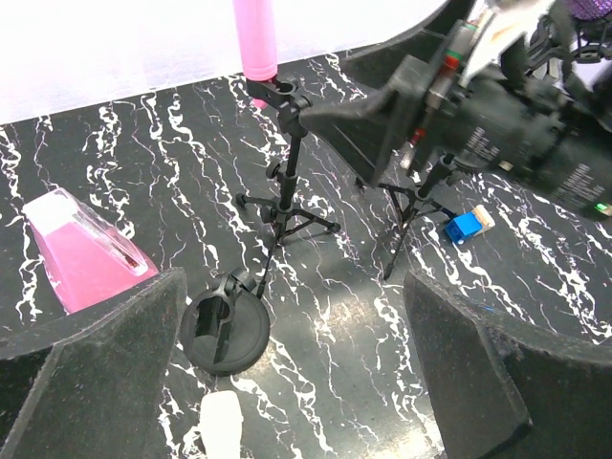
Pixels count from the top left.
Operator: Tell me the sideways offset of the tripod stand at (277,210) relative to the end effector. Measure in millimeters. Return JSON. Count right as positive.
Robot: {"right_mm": -26}
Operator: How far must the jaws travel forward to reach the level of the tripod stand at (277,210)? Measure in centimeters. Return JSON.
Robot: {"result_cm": 24.6}
